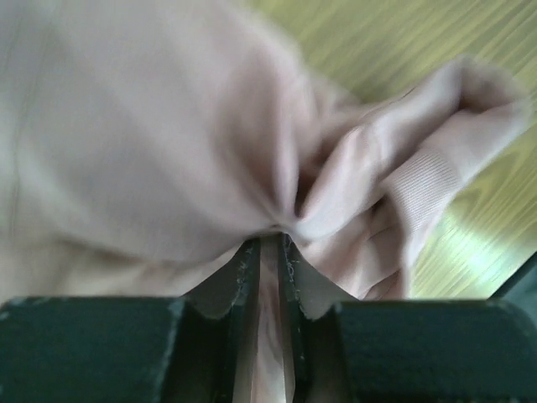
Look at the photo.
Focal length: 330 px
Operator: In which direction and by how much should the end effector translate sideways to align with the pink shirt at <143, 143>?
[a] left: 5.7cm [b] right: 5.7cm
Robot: [a] left: 5.7cm
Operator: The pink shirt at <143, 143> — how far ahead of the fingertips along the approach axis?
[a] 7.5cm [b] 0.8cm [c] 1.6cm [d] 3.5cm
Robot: [d] 3.5cm
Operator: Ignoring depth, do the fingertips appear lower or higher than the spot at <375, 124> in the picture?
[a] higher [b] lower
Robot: [b] lower
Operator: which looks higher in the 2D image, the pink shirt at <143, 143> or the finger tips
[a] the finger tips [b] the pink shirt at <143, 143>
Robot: [b] the pink shirt at <143, 143>
